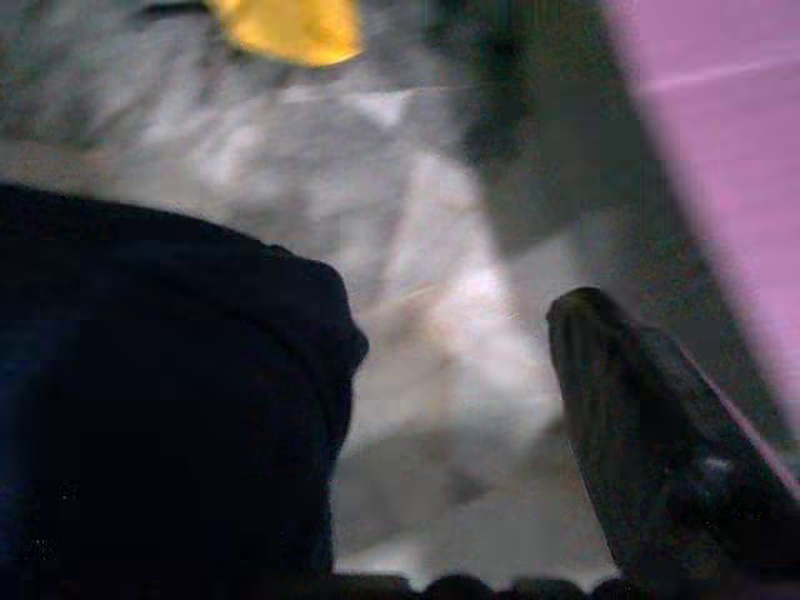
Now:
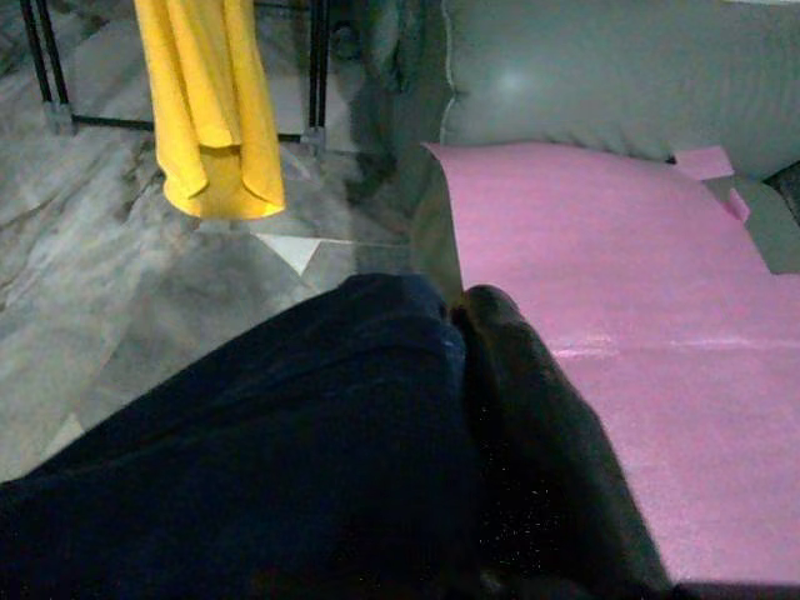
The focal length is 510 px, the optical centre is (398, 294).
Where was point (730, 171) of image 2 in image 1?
out of view
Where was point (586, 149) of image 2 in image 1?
out of view
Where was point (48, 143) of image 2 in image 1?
[116, 38]
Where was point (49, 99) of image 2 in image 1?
out of view
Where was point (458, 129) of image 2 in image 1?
out of view
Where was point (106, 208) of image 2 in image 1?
[184, 90]
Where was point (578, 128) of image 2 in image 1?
out of view
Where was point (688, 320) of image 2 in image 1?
out of view
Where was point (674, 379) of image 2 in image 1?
out of view
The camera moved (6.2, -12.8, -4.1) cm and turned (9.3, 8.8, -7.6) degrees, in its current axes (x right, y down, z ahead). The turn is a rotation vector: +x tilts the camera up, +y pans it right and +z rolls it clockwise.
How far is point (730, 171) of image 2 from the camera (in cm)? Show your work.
Same point in image 1: out of view, so can't triangulate
Depth by eye ≈ 64.7 cm
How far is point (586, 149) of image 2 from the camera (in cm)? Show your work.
Same point in image 1: out of view, so can't triangulate
Depth by eye ≈ 61.2 cm
